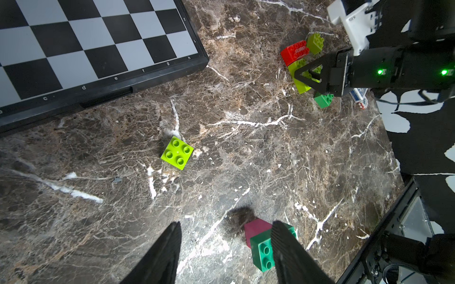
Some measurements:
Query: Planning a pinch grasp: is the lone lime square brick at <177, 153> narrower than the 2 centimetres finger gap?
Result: no
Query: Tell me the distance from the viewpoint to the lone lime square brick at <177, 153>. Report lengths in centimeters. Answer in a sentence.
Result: The lone lime square brick at <177, 153> sits about 20.8 centimetres away.
